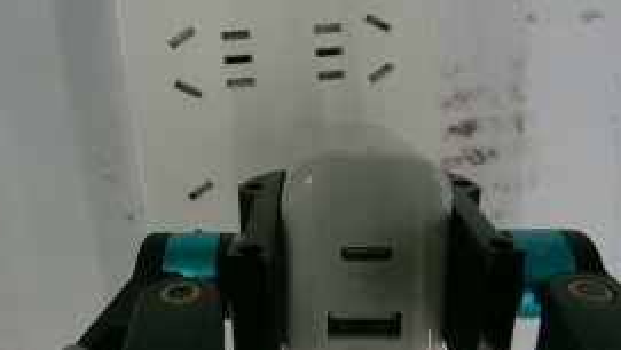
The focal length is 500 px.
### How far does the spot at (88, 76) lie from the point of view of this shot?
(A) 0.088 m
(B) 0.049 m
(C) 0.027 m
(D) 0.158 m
(D)

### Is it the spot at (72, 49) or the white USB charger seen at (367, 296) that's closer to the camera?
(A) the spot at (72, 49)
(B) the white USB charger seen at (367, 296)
(B)

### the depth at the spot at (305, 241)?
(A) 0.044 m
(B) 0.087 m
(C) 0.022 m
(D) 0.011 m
(B)

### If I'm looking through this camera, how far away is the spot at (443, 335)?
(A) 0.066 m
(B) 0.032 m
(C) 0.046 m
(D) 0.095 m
(D)

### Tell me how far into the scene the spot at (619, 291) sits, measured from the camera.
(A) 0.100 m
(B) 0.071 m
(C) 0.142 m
(B)

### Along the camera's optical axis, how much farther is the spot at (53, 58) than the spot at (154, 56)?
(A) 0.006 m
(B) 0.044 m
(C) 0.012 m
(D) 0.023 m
(D)

